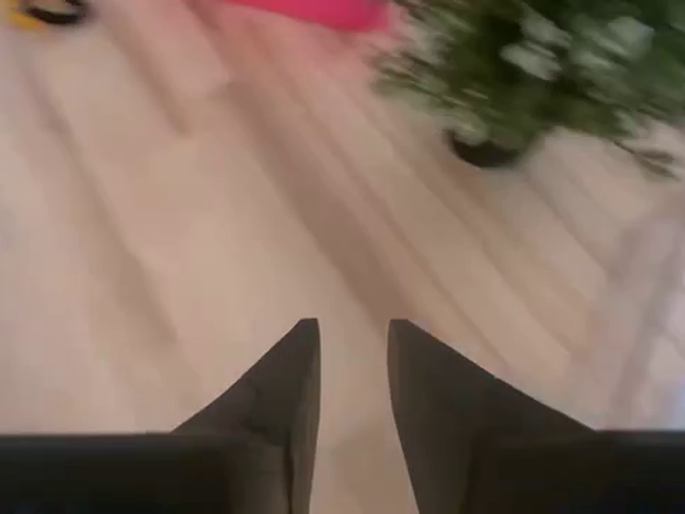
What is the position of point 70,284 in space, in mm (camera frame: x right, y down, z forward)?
(-185, 19, 301)

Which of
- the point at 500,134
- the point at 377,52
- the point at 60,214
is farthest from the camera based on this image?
the point at 377,52

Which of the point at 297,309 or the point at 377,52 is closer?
the point at 297,309

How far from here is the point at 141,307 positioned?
0.295 metres

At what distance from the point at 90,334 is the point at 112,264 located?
0.159ft

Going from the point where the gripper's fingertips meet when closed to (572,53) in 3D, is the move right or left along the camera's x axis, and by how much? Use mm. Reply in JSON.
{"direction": "right", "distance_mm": 74}

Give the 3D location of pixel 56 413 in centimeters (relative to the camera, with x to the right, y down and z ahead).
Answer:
(-17.7, 9.7, 27.2)

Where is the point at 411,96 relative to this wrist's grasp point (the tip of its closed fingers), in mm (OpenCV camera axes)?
(28, -93, 105)

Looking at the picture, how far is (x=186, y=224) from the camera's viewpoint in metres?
0.316

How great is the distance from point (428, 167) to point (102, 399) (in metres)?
0.263

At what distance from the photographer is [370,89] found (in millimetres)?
354

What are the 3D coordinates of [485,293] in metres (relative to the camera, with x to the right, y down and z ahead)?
(0.090, 0.023, 0.298)

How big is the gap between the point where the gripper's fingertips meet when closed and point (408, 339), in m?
0.017

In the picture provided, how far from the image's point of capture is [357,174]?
32.8cm

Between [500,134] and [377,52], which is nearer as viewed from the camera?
[500,134]

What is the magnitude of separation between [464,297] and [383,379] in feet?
0.238

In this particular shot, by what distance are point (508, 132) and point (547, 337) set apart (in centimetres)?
14.5

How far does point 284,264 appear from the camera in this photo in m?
0.305

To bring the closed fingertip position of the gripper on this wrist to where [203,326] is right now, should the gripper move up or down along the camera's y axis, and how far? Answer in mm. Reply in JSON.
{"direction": "down", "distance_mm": 25}

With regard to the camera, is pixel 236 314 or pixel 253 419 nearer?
pixel 253 419

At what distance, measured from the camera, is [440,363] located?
0.082 m

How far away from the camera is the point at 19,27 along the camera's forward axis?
38.2cm

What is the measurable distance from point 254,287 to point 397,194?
116 millimetres

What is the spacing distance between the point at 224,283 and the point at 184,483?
0.898ft

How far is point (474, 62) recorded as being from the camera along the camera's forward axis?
190 mm

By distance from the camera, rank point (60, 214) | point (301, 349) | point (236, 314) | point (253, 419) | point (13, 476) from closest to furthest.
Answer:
point (13, 476)
point (253, 419)
point (301, 349)
point (236, 314)
point (60, 214)

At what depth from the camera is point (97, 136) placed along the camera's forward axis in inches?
13.47
